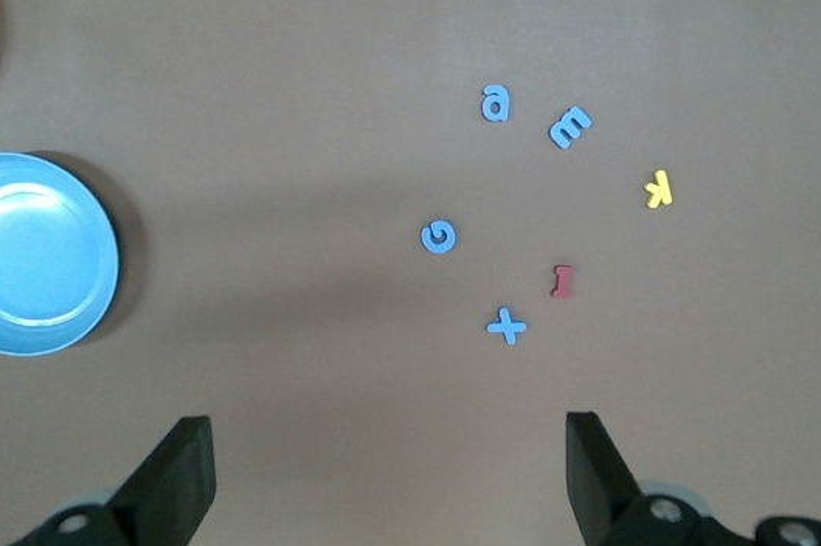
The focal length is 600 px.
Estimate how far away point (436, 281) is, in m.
0.589
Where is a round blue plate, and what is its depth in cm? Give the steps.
Pixel: (22, 252)
Endpoints: (25, 154), (25, 355)
Apparent span = 355 − 154 = 201 px
Real span ≈ 19.8 cm
Distance from the camera = focal length × real span ÷ apparent span = 600 × 19.8 ÷ 201 = 59.1 cm
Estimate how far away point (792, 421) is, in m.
0.604
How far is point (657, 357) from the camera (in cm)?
59.7
